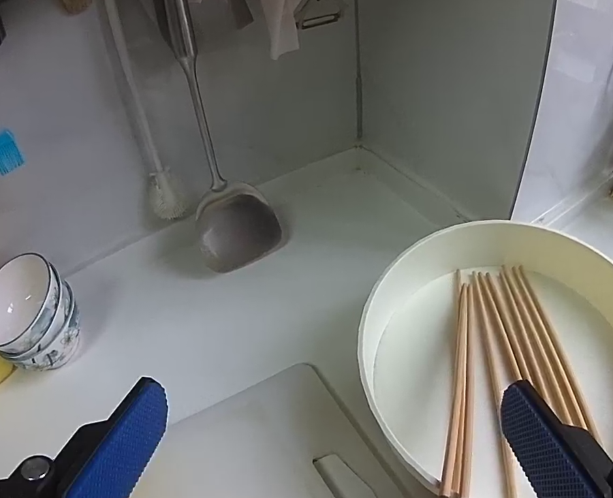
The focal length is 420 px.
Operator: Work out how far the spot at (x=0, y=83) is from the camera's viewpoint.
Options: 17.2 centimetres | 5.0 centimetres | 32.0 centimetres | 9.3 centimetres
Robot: 32.0 centimetres
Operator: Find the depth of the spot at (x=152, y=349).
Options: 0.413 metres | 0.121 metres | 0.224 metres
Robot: 0.413 metres
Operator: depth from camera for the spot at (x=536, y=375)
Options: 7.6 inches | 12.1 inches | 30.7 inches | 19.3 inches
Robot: 12.1 inches
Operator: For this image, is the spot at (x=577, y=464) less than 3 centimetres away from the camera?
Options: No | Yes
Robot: No
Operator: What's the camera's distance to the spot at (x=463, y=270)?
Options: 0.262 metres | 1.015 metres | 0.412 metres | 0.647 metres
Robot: 0.412 metres
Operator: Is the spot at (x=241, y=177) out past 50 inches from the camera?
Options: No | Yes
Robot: No
